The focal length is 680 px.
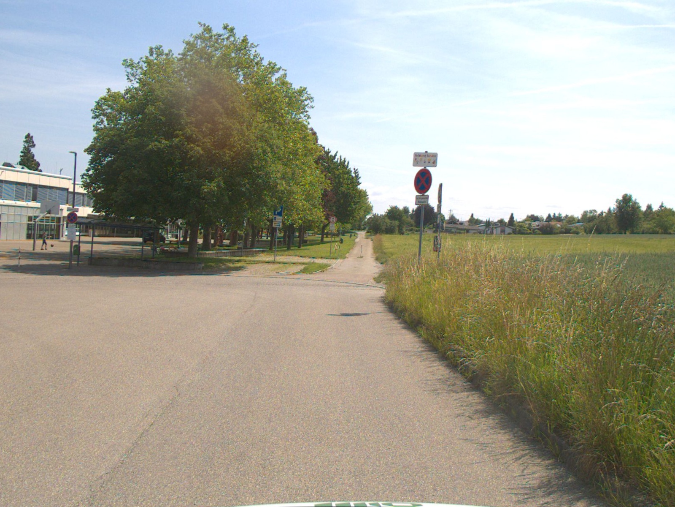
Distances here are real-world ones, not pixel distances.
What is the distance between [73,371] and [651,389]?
256 inches

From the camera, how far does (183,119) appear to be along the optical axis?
36.7m

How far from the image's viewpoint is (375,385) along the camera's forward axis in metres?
7.54

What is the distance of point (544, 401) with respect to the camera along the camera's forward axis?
5761 millimetres

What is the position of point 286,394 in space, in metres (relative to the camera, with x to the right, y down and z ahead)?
(-0.53, 1.40, 7.10)

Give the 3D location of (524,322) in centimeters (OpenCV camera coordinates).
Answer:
(190, 67, 696)

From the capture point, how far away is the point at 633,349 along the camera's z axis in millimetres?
5048

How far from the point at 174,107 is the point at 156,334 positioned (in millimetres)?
26961

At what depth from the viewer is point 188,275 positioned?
114 feet

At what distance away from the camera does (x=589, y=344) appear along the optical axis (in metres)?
5.77

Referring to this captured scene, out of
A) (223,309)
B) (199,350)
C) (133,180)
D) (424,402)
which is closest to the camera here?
(424,402)

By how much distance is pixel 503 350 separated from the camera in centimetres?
710

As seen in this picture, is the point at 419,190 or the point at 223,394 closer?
the point at 223,394

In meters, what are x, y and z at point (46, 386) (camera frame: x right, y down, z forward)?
(-3.16, 1.37, 7.38)

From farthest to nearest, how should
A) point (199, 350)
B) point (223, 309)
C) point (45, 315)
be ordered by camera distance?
point (223, 309)
point (45, 315)
point (199, 350)

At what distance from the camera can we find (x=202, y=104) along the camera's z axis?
37531 millimetres

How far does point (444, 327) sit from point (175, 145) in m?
27.8

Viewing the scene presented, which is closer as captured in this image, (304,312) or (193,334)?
(193,334)

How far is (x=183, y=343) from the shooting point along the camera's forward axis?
1066 centimetres

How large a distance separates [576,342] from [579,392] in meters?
0.73

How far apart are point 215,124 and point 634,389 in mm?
35876

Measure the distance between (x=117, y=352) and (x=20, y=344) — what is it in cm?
187

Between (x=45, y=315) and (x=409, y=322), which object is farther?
(x=45, y=315)
